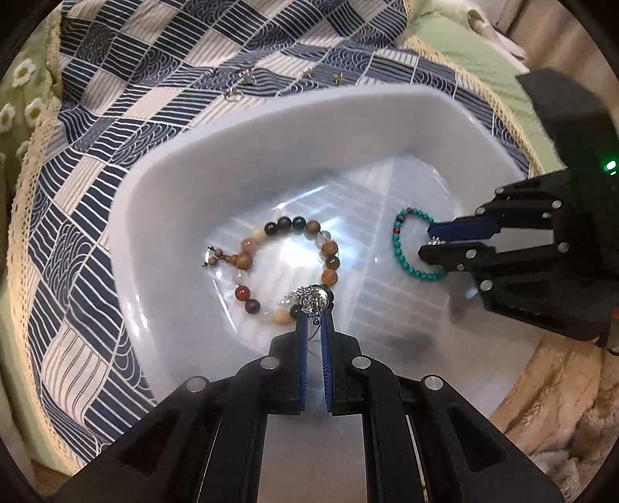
I'd like the distance from the camera to pixel (270, 378). In centimetres, please.
around 6.9 centimeters

I'd like the distance from the camera to pixel (303, 202). In centimetres, please.
around 17.9 centimeters

I'd like the distance from the camera to pixel (288, 205). In centimetres, please.
around 17.7 centimeters

I'd like the distance from the camera to pixel (107, 280). In centimetres, please.
around 13.8 centimeters

